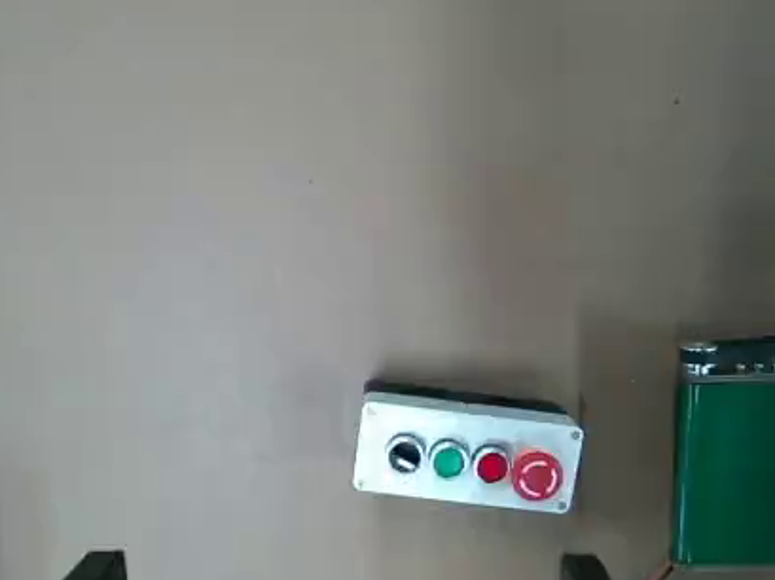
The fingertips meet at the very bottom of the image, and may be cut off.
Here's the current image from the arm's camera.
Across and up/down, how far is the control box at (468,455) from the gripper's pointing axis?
right by 63 millimeters; down by 97 millimeters
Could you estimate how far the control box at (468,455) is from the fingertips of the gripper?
409 millimeters
